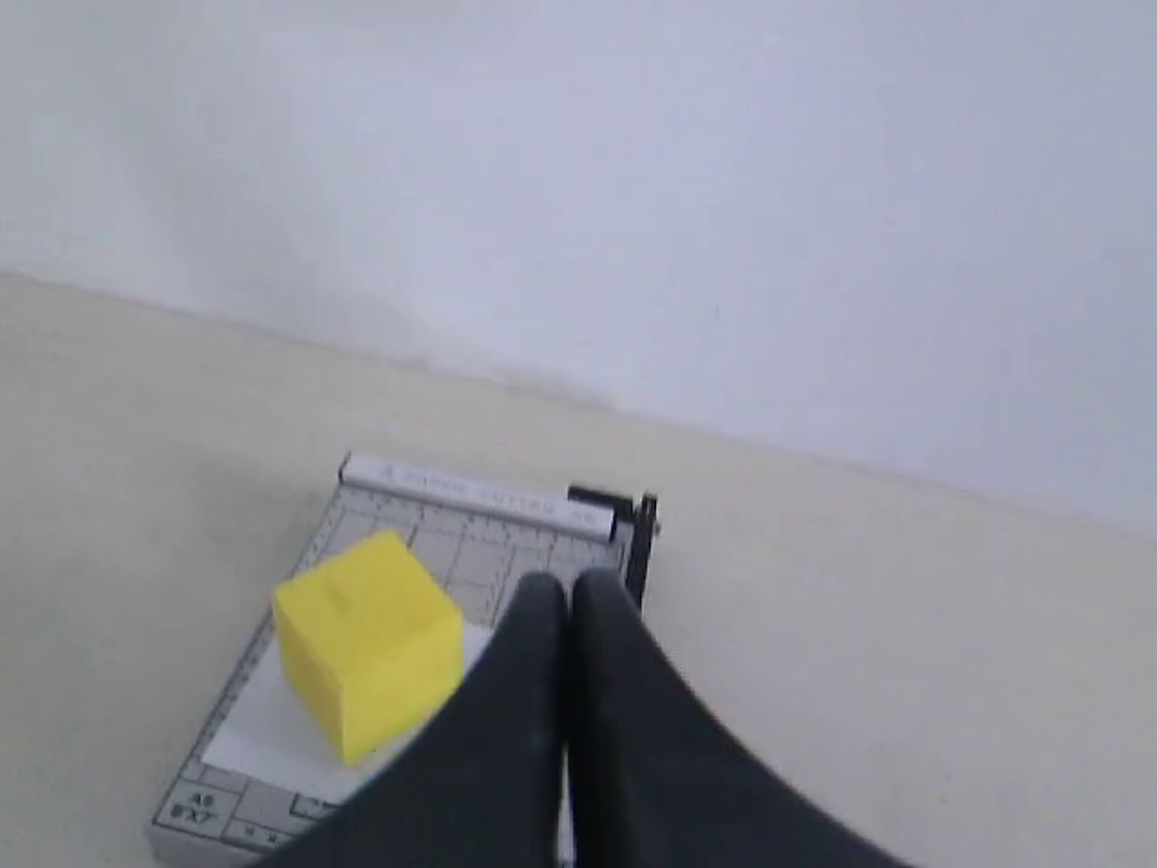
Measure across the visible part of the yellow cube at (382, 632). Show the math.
Physical size: about 8.2 cm
Edges: (296, 690), (444, 591)
Size in the image = sqrt((444 - 296)^2 + (690 - 591)^2) = 178 px
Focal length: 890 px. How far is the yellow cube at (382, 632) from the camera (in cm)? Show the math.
Distance = focal length * physical size / size in the image = 890 * 8.2 / 178 = 41.0 cm
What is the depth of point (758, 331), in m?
0.590
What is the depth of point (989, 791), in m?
0.466
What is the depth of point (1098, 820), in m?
0.459
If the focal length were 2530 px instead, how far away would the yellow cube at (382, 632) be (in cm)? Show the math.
Distance = focal length * physical size / size in the image = 2530 * 8.2 / 178 = 116.6 cm
